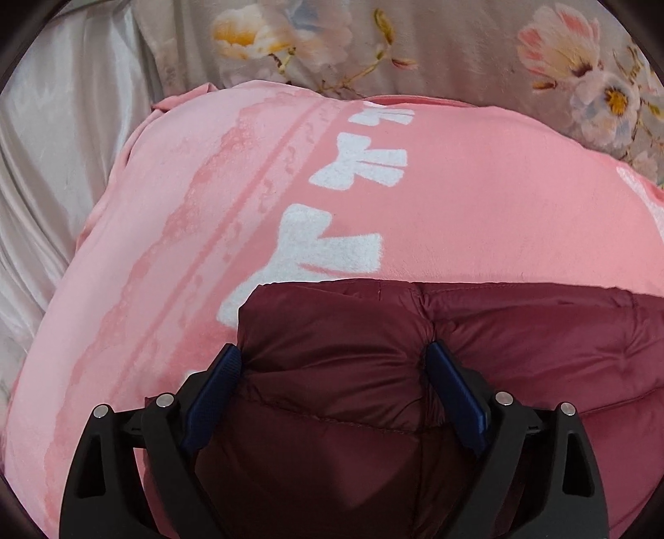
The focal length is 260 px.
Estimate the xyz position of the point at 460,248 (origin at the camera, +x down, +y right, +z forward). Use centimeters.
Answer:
(-2.4, 9.5, 17.6)

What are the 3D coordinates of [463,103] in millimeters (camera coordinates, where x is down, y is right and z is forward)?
(-313, 232, 336)

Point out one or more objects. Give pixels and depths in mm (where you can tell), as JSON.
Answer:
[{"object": "maroon puffer jacket", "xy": [477, 331], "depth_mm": 105}, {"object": "grey floral cover", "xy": [456, 45]}, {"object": "pink fleece blanket", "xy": [477, 186], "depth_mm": 220}]

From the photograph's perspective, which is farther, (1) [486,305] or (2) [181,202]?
(2) [181,202]

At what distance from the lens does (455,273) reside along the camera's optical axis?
6.37 inches

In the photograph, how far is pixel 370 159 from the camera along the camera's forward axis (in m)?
0.257

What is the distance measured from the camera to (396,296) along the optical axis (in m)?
0.116

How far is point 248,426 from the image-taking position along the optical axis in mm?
92

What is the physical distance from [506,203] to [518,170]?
8.2 centimetres

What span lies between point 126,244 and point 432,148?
1.194 feet

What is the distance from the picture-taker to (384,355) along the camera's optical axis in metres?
0.102

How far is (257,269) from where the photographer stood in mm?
175

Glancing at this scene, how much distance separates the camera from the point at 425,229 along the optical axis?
19.0cm

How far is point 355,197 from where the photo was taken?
220mm

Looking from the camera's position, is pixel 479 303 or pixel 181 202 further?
pixel 181 202

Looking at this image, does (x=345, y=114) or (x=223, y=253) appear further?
(x=345, y=114)

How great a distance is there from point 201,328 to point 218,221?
0.107 metres

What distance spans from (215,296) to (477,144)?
1.113ft
